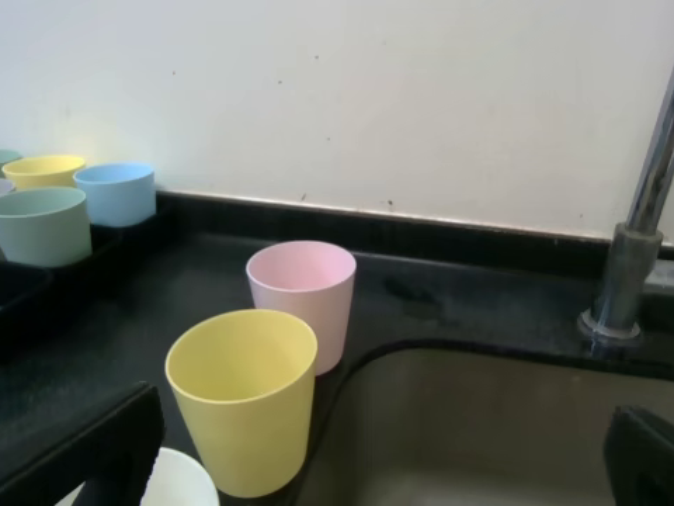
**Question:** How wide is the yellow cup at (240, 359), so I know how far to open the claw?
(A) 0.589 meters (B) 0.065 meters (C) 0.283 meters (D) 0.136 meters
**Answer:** B

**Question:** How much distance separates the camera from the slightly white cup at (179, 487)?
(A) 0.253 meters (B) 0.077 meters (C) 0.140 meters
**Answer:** A

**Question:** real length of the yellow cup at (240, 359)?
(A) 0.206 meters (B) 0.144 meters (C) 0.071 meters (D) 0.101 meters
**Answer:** D

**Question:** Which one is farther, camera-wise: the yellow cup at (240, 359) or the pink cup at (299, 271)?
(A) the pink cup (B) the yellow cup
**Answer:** A

